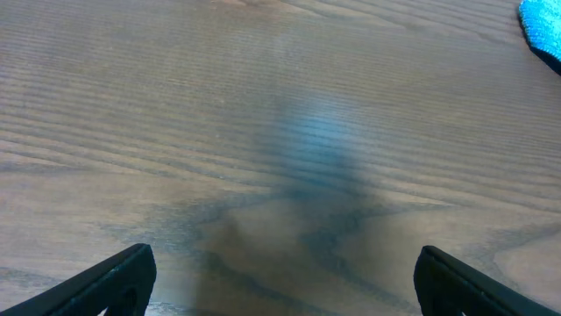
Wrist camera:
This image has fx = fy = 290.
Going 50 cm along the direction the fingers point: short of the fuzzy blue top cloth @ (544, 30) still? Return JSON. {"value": false}
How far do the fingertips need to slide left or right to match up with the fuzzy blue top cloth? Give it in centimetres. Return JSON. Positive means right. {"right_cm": 27.0}
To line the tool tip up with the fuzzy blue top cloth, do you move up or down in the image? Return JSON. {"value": "up"}
